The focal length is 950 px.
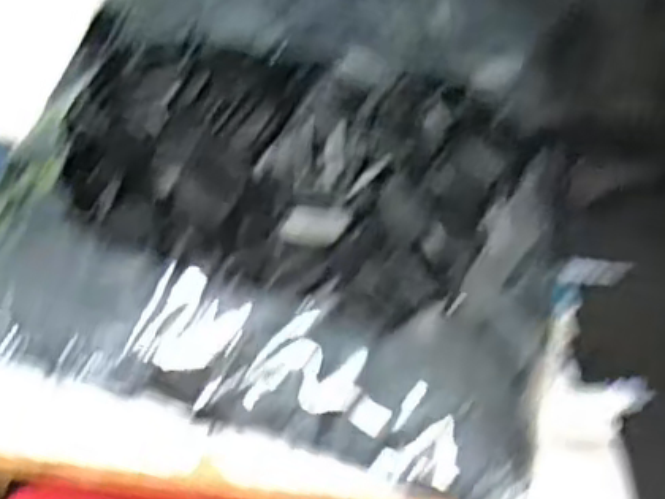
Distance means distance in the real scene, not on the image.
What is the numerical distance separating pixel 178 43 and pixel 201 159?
64mm

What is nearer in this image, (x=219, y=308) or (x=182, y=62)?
(x=219, y=308)

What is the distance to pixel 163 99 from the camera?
1.546 ft

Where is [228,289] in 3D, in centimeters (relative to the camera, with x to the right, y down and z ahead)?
(-4.5, 1.7, 41.1)

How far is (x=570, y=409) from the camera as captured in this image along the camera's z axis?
1.399 feet

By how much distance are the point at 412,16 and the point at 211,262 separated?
159mm

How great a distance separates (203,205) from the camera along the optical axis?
1.470 ft

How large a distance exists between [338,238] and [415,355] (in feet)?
0.205

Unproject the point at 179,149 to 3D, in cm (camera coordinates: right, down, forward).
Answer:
(-7.6, -5.0, 46.6)

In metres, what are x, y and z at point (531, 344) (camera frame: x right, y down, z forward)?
(0.086, 0.041, 0.423)

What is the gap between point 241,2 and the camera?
0.481m

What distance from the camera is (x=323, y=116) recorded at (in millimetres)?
449

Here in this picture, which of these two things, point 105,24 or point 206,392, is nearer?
point 206,392

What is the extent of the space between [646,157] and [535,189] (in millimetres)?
52

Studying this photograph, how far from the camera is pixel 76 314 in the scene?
0.411 metres

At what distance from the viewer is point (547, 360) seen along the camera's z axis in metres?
0.441

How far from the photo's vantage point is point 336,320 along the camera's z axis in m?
0.403

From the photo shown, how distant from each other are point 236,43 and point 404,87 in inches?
3.75

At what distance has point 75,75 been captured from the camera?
1.572 feet

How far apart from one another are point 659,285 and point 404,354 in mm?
127
